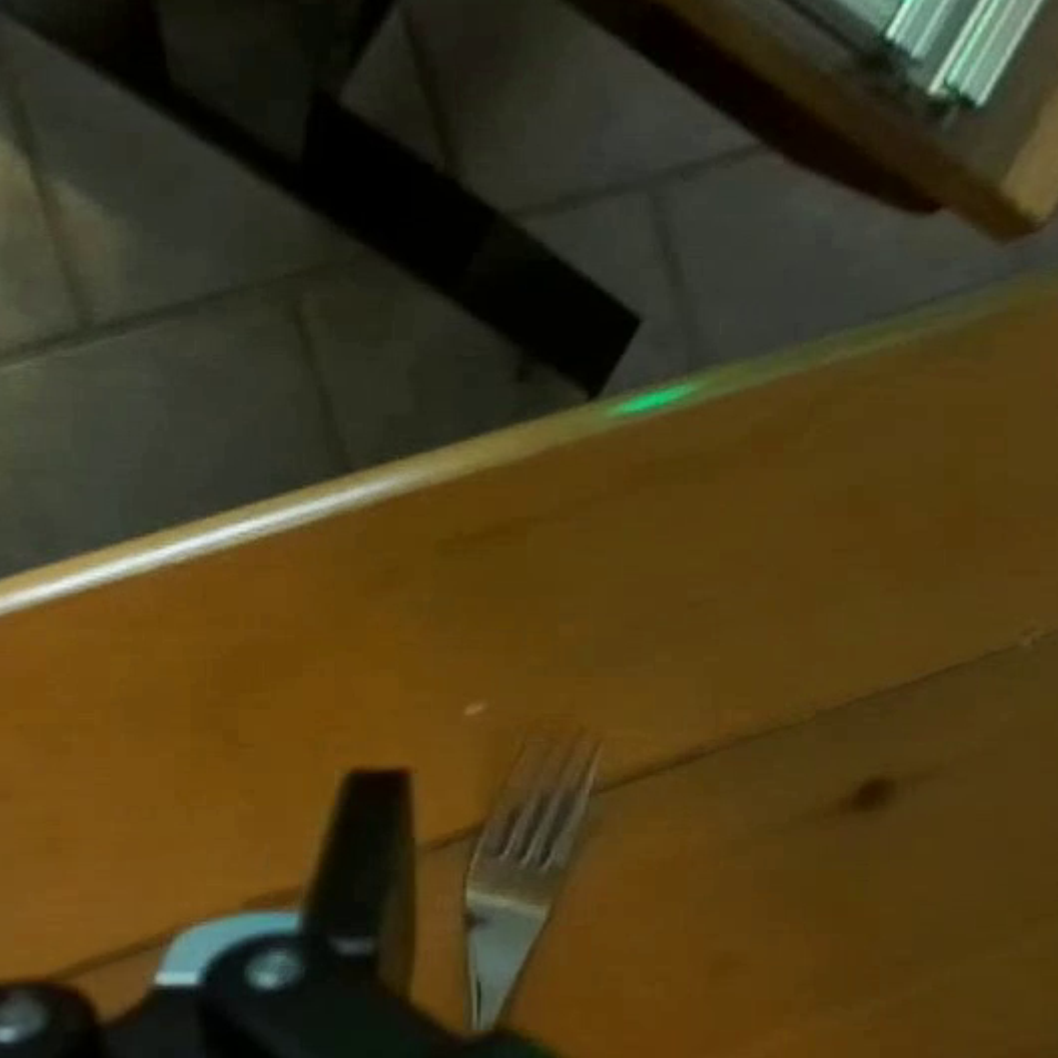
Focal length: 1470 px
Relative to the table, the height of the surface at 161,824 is 0.00m.
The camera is 0.34m above the table.
